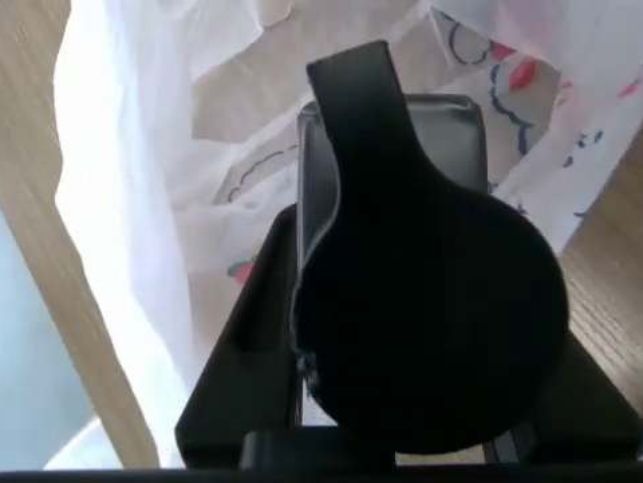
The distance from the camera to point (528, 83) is 21.7 cm.
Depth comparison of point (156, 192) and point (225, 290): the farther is point (225, 290).
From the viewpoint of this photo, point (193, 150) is 26.7 cm away.
